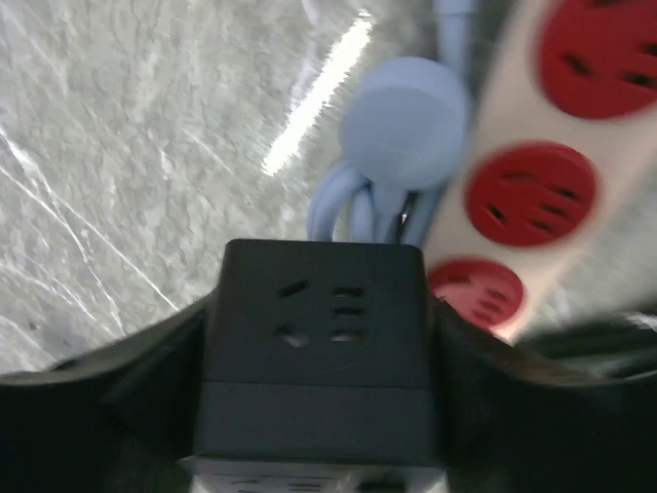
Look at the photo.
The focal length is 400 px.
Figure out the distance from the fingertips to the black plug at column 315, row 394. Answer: approx 6.6cm
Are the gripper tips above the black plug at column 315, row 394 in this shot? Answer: yes
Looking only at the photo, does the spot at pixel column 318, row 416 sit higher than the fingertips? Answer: no
